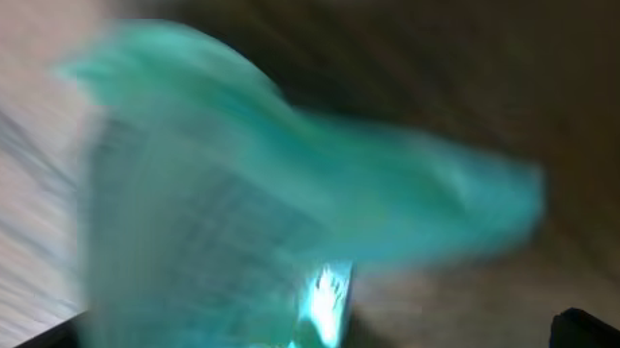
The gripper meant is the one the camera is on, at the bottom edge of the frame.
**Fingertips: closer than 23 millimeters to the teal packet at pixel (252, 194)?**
no

